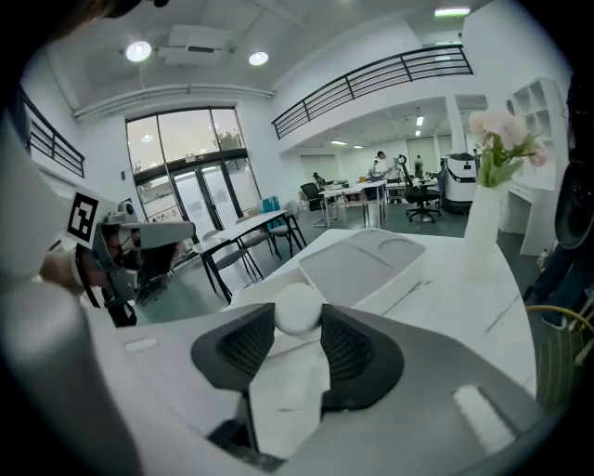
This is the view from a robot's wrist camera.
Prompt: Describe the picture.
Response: A gripper with black fingers holds a round white object over a white table with a lidded box and a vase of flowers, in a bright open workspace with desks, chairs and a railed upper level.

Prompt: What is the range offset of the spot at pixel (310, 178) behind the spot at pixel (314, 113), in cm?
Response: 241

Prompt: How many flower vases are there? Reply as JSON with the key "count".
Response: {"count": 1}

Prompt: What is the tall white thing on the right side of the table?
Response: It is a white vase holding pale pink flowers.

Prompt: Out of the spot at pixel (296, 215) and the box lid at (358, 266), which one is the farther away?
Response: spot at pixel (296, 215)

